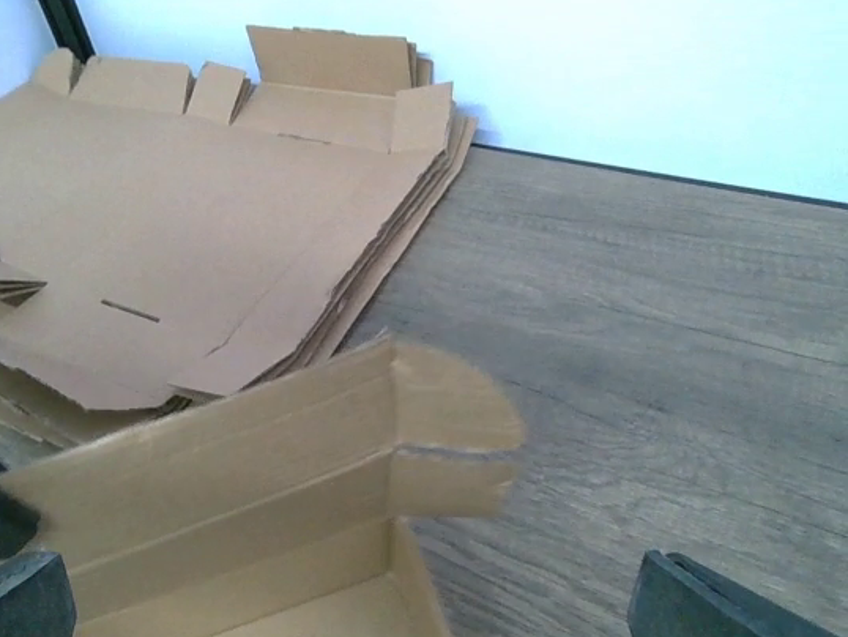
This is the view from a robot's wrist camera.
<question>What three-part shift, in the hand's frame, reaches the small cube-like carton seen at (260, 612)?</question>
<answer>1.6 inches left, 6.0 inches down and 5.5 inches forward</answer>
